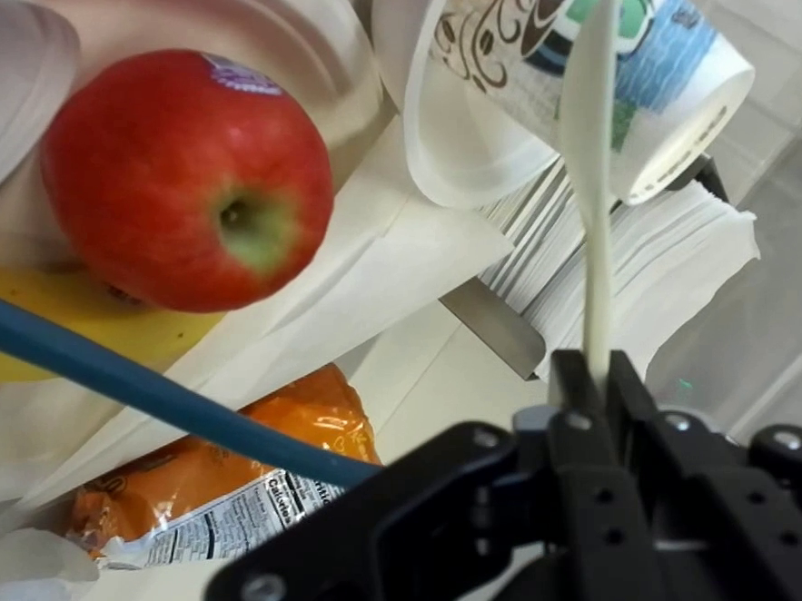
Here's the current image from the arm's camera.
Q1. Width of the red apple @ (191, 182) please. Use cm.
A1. Around 7.1 centimetres across.

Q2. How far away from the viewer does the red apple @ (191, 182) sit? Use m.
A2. It's 0.164 metres away.

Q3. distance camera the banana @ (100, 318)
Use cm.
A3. 21.2 centimetres.

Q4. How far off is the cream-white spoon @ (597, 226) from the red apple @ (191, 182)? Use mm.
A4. I get 99 millimetres.

